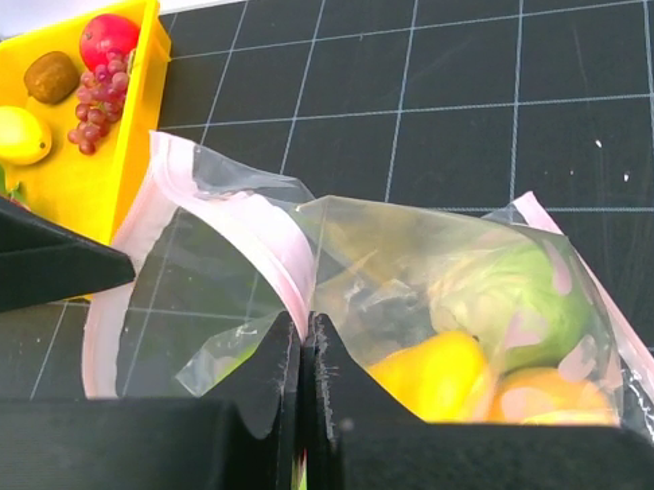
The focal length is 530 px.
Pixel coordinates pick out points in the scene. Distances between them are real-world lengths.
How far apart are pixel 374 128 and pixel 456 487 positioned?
0.495 metres

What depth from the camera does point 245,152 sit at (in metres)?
0.545

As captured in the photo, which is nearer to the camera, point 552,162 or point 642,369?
point 642,369

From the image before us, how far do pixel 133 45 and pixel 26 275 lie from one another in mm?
475

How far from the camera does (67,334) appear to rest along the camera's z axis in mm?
506

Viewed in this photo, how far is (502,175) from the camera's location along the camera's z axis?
1.465ft

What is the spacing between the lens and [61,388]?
0.480 metres

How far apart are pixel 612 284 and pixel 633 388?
0.078 metres

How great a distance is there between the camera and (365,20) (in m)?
0.579

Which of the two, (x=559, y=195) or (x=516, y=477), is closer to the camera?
(x=516, y=477)

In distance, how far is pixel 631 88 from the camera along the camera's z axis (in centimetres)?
44.8

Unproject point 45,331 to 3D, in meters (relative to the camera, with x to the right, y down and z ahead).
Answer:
(-0.284, 0.087, 0.517)

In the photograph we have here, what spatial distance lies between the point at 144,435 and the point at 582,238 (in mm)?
423

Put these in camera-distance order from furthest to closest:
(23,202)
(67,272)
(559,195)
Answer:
(23,202) → (559,195) → (67,272)

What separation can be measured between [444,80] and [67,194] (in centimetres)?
42.7

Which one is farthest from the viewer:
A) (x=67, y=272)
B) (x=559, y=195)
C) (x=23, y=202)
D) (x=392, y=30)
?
(x=23, y=202)

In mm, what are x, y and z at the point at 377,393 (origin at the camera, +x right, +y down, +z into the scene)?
(9, 26, 91)

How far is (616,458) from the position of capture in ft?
0.109

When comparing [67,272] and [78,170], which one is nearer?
[67,272]

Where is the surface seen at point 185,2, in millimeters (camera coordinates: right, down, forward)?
(-185, -316, 690)

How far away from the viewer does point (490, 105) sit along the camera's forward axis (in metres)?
0.482

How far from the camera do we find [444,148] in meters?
0.476

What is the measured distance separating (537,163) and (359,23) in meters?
0.260
